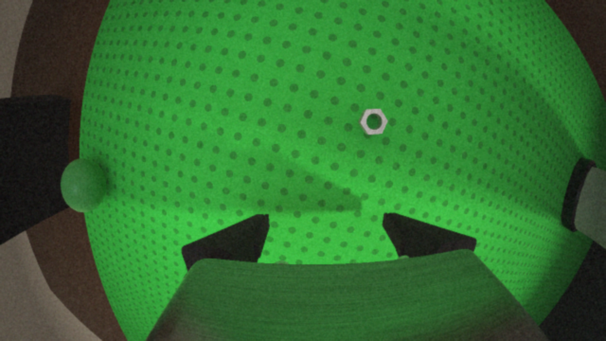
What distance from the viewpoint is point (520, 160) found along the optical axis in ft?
0.36

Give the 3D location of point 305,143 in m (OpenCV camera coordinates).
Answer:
(0.001, -0.014, 0.116)

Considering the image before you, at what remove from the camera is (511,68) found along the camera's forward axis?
3.68 inches

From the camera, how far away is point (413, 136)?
11.2cm

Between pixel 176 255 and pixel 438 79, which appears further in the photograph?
pixel 176 255

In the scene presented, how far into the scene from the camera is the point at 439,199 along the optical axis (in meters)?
0.12

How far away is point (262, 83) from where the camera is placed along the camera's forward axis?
0.359 feet

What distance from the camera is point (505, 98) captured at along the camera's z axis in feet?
0.33

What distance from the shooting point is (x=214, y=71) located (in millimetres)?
109

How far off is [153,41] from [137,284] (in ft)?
0.73

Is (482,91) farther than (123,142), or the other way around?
(123,142)

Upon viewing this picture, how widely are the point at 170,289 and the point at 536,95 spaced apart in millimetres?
357

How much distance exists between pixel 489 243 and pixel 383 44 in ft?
0.56

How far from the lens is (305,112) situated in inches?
4.41

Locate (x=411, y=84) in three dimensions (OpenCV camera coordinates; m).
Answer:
(0.060, -0.048, 0.105)

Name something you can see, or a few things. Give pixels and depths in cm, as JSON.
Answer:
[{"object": "nut", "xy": [380, 123], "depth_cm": 10.8}, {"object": "ball", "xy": [83, 185], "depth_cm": 9.8}]

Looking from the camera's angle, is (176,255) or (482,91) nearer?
(482,91)

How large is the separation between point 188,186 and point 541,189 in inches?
11.48
